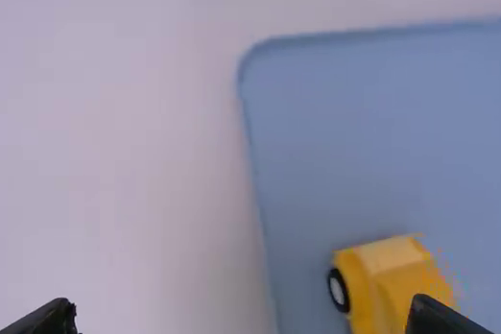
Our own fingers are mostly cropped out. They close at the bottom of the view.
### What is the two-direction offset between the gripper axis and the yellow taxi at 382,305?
Go 7.8 cm right and 8.0 cm down.

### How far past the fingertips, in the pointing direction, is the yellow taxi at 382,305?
8.6 cm ahead.

